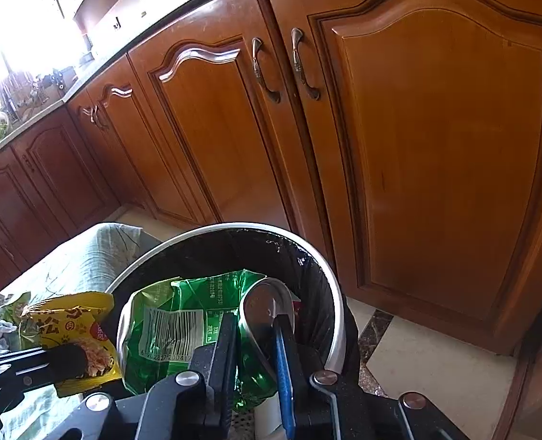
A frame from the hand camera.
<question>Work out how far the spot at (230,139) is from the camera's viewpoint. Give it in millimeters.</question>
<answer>596 millimeters</answer>
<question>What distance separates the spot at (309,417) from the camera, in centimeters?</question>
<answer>6.5 centimeters</answer>
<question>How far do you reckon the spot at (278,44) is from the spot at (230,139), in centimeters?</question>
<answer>25.3 centimeters</answer>
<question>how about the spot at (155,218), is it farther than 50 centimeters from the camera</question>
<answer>yes</answer>
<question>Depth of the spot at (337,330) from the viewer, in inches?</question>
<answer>5.8 inches</answer>
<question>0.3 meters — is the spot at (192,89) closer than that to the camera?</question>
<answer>no</answer>
